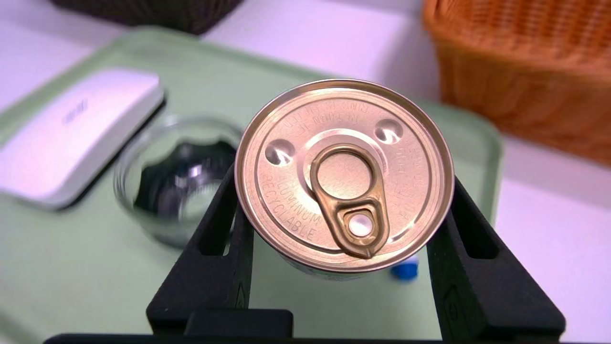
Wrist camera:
Give me the range from the camera to the gold pull-tab lid near (343, 174). In mm, please. Digits only. -> 95
So how far away from us is the point at (153, 180) in this picture in mm? Digits only. -> 184
Depth of the point at (262, 65) from the viewer in mm? Digits only. -> 302
Measure how far the gold pull-tab lid near (343, 174) and the point at (492, 304) are from each other. In mm, please. Digits only. -> 50
Depth reading at the point at (550, 21) in mm? Digits only. -> 293
What's the straight distance from the point at (262, 65) over to the point at (307, 211) in mm? Digits only. -> 246
